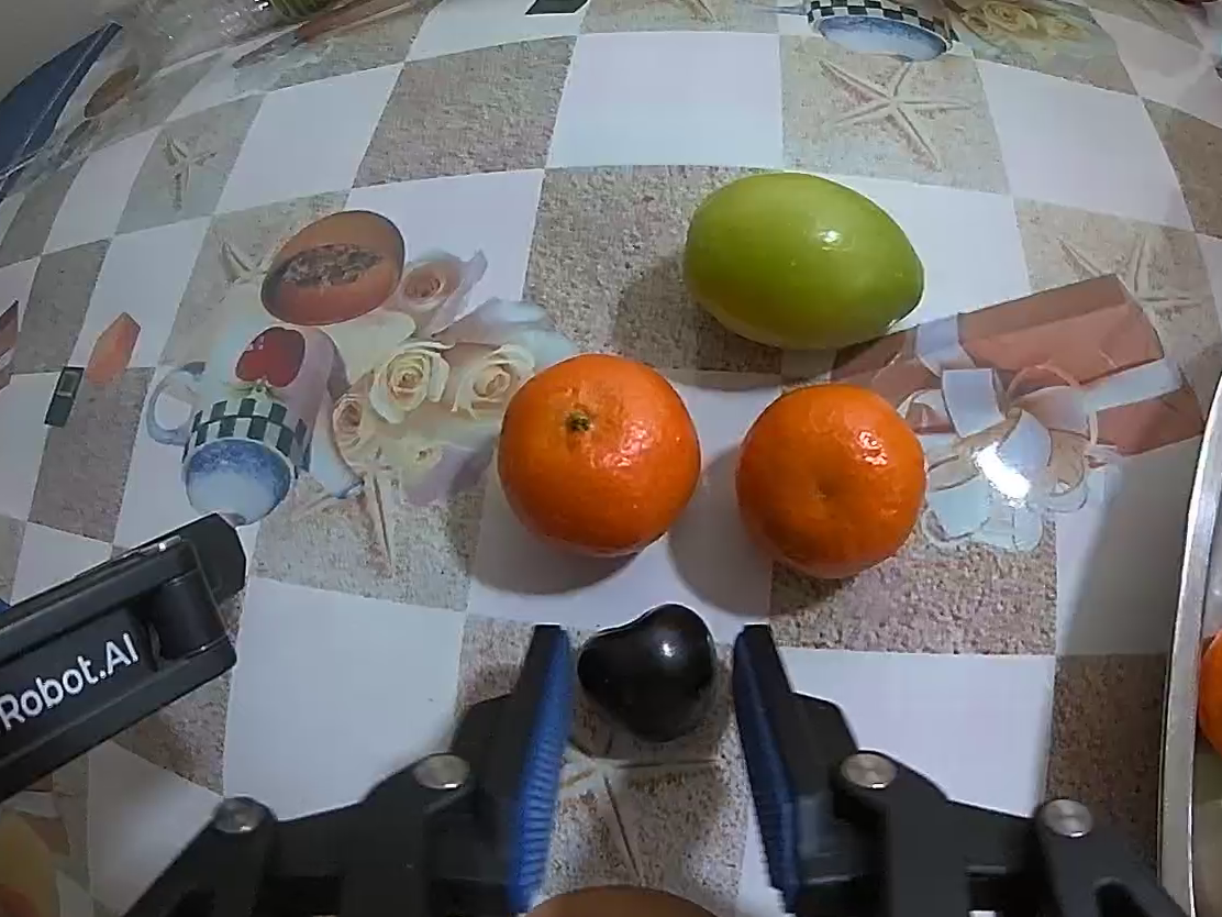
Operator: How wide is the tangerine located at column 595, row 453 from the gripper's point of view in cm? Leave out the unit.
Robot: 3.8
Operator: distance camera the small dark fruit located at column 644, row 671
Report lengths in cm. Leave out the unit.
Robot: 11.8
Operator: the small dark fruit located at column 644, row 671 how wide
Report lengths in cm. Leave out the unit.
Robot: 2.4
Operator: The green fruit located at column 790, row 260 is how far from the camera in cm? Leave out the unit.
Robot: 12.6
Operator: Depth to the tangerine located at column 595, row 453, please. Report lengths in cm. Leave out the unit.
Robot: 11.9
